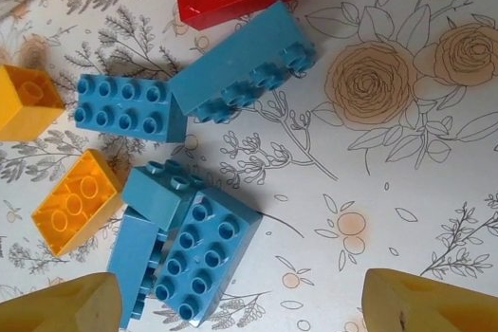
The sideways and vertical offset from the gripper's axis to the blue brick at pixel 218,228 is 9 mm to the left and 37 mm down.
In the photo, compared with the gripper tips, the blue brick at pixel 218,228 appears higher.
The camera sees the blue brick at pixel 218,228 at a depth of 174 mm.
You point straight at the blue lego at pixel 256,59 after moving 8 mm to the right and 39 mm up.
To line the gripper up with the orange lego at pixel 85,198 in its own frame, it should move 87 mm to the left and 44 mm down.
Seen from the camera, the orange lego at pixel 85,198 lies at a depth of 211 mm.
